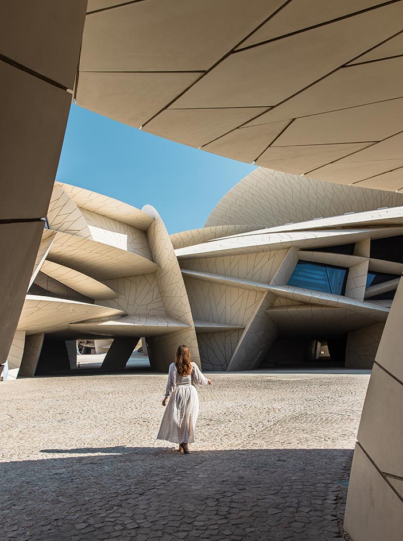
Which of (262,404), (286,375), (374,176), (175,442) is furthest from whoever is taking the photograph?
(286,375)

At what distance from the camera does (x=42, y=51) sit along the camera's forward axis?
1.30 meters

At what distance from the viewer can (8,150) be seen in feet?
4.21

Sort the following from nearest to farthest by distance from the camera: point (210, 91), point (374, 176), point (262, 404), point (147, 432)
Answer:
point (210, 91), point (374, 176), point (147, 432), point (262, 404)

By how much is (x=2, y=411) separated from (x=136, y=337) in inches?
641

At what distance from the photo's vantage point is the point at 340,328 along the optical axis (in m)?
24.3

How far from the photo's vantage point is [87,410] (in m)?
8.71

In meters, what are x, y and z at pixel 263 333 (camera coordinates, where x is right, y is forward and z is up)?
(3.46, 23.02, -3.49)

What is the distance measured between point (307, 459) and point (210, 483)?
1396 mm

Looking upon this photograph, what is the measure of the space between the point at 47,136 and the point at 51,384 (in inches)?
575

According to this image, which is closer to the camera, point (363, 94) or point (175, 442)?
point (363, 94)

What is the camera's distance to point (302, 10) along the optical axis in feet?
5.40

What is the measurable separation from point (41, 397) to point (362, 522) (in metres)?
9.68

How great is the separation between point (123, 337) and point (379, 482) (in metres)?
24.4

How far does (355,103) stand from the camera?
7.61 feet

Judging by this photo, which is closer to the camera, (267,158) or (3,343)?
(3,343)

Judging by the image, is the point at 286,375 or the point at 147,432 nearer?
the point at 147,432

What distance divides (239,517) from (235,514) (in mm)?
60

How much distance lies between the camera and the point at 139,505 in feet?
12.3

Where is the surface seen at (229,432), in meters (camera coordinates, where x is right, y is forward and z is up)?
(0.44, 6.45, -2.52)

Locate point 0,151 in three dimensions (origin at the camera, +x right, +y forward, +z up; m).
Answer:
(-0.61, 1.25, 0.36)

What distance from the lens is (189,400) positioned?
18.7 ft

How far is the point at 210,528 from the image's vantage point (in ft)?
10.9
